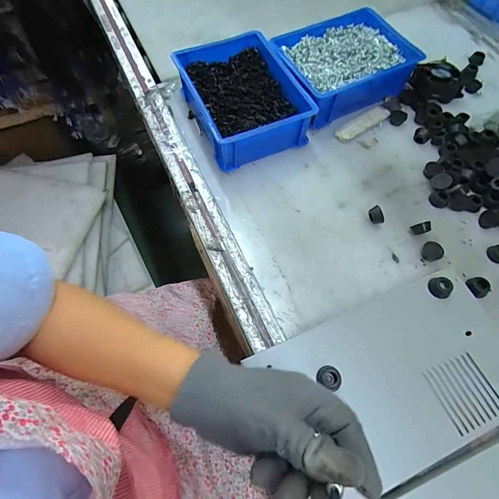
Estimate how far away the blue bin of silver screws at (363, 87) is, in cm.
51.2
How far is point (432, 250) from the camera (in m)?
0.393
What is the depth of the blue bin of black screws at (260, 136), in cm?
47.6
